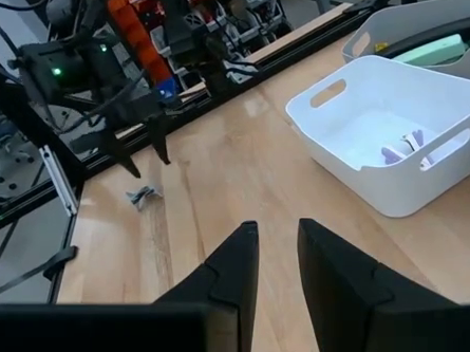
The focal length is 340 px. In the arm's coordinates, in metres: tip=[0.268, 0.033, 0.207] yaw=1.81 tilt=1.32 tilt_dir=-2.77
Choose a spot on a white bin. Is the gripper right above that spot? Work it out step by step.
White bin: at (400, 141)
Spot straight below the gripper: below the image
Offset right in the image ≈ 0.099 m
Offset up in the image ≈ 0.284 m
Image right, in the arm's axes = (cos(yaw), sin(yaw)) = (cos(1.81), sin(1.81)) = (-0.237, 0.972)
Image up, in the arm's axes = (-sin(yaw), cos(yaw)) = (-0.972, -0.237)
Move = offset right × image right + offset up × image up = 0.099 × (-0.237, 0.972) + 0.284 × (-0.972, -0.237) = (-0.300, 0.029) m
New position = tip + move = (0.268, 0.033) + (-0.300, 0.029) = (-0.032, 0.062) m
Distance to move = √((-0.300)² + 0.029²) = 0.301 m
Lined up (within 0.02 m)? 0.301 ≥ 0.02, so no
